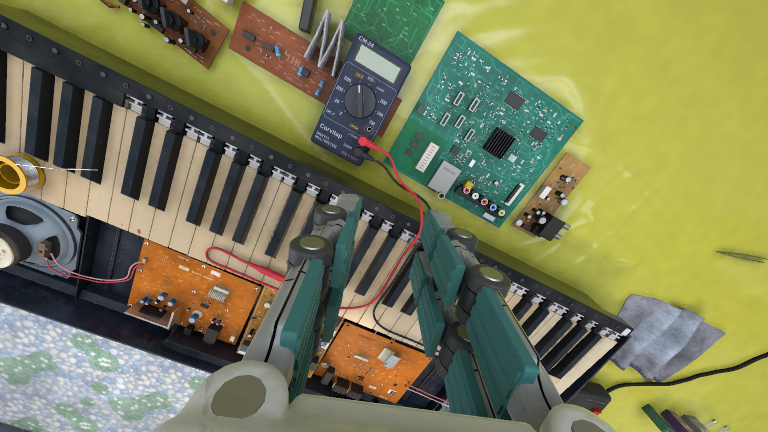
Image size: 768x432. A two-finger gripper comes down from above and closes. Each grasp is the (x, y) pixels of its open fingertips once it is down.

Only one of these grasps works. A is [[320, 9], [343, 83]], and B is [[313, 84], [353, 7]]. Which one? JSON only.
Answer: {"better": "B", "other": "blocked"}

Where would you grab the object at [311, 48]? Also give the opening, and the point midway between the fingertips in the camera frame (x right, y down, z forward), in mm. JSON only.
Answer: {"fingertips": [[315, 75], [349, 17]], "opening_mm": 68, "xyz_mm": [-57, -184, 300]}

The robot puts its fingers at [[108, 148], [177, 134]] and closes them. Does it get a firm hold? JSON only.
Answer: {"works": false, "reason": "blocked"}

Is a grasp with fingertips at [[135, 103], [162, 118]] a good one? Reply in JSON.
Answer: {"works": false, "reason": "slips"}

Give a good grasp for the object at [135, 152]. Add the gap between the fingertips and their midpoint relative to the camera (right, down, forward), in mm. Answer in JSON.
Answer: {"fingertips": [[124, 155], [153, 166]], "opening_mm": 29, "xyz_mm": [-257, -58, 288]}

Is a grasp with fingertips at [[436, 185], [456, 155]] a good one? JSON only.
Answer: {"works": false, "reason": "misses"}

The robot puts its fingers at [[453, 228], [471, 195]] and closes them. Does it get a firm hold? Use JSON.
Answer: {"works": false, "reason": "finger_hits_object"}

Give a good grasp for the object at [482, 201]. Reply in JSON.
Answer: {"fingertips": [[472, 211], [489, 189]]}

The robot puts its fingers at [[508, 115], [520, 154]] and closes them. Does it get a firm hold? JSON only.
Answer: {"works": false, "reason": "slips"}

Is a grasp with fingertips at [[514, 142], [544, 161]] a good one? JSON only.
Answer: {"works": false, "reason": "misses"}

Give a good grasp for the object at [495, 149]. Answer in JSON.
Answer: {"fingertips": [[482, 132], [513, 152]]}

